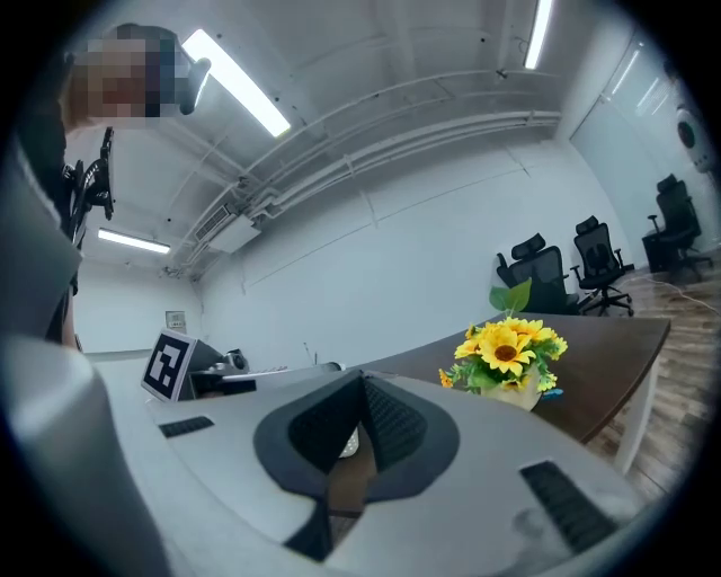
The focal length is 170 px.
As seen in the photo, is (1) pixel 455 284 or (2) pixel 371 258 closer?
(1) pixel 455 284

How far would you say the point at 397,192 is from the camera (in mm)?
2103

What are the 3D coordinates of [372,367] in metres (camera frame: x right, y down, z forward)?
(0.057, 0.426, 0.802)

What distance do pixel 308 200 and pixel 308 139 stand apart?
0.918 m

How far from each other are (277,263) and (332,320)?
51.14 inches

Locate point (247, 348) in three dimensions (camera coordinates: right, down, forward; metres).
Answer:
(-1.981, 1.142, 2.533)

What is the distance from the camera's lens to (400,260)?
1.999 meters

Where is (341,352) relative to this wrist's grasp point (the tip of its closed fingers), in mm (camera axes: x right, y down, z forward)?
(-238, 830, 1974)

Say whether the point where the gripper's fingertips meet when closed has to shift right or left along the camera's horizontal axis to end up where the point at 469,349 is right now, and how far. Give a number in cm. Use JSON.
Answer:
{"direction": "right", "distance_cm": 20.8}

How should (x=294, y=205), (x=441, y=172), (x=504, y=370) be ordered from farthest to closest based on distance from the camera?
(x=294, y=205) → (x=441, y=172) → (x=504, y=370)

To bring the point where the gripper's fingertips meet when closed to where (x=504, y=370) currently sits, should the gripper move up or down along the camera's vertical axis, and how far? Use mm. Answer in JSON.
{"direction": "down", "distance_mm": 72}

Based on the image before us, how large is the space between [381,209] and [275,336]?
2.414 m

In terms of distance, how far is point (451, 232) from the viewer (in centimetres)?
185.9

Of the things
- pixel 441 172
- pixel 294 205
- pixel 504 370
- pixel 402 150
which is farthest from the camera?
pixel 294 205

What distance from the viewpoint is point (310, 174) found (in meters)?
2.328

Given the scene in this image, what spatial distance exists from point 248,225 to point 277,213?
0.533 m

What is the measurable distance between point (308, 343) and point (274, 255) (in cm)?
148.9

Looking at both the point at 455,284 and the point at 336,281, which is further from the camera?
the point at 336,281

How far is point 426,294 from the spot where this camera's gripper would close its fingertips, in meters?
1.926

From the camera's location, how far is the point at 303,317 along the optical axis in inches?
90.04

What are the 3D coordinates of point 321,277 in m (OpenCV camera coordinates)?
(-0.535, -0.076, 2.271)

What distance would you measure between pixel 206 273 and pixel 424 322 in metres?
4.598

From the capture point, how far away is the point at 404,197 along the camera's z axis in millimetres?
2066

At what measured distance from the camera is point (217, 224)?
76.48 inches

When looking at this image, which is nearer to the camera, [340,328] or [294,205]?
[340,328]

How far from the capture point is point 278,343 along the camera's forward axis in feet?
7.746

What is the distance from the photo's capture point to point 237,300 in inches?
107.45
